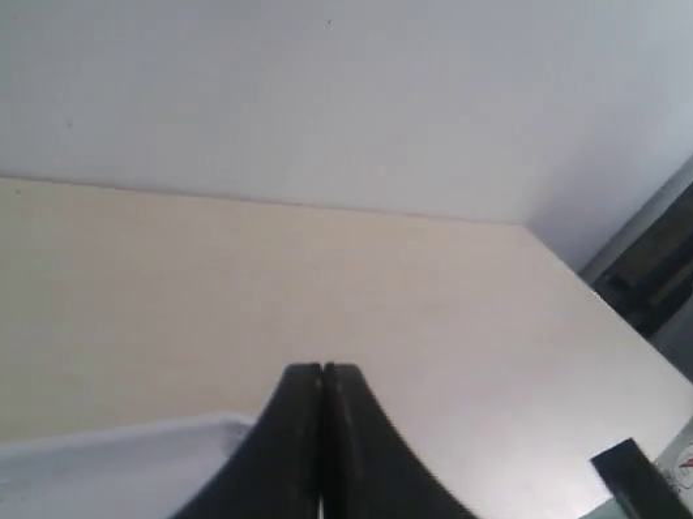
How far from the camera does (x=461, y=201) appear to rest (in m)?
0.765

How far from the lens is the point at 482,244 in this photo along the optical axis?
868 mm

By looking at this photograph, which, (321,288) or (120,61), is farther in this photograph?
(321,288)

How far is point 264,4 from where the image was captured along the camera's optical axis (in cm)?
37.9

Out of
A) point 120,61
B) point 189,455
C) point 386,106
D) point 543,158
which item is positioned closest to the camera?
point 189,455

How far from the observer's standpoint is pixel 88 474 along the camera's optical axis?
10.27 inches

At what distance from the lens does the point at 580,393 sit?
665mm

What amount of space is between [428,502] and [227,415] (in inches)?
10.72

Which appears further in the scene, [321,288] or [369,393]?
[321,288]

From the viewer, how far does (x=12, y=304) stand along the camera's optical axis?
0.998 feet

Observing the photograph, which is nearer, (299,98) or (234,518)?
(234,518)

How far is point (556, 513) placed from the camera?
465 millimetres

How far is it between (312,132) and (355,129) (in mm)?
48

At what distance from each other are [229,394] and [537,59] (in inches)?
17.86

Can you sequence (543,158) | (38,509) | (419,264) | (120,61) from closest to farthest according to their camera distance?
(38,509)
(120,61)
(419,264)
(543,158)

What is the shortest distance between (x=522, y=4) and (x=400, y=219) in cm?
27.8

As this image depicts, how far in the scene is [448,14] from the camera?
49.4 centimetres

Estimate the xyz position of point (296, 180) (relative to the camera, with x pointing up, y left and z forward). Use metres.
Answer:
(0.067, 0.042, 0.544)

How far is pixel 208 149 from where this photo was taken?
17.73 inches

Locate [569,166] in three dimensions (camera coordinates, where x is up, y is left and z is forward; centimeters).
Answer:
(12.2, -29.0, 85.0)

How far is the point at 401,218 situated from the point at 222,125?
35.2 centimetres

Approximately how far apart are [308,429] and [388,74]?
1.469ft

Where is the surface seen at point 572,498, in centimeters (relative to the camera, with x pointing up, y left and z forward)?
(-17.7, -16.7, 49.3)
